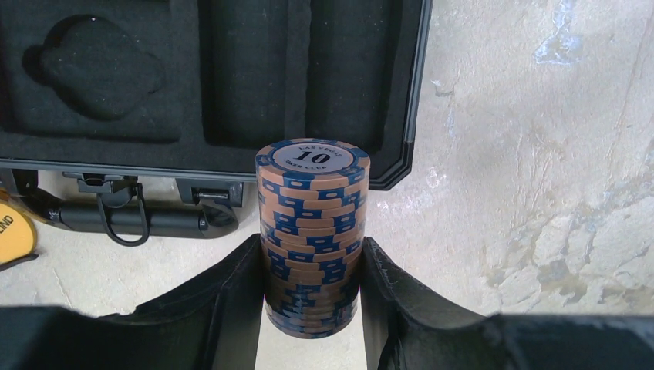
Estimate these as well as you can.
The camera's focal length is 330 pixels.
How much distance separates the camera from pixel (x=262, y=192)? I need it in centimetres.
Approx. 11 cm.
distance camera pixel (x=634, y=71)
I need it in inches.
Approx. 9 in.
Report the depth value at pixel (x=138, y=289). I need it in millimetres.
Approx. 256 mm.
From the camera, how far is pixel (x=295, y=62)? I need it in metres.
Approx. 0.16 m.
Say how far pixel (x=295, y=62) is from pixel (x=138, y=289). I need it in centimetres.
Approx. 22 cm.
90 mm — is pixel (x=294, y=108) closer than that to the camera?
Nope.
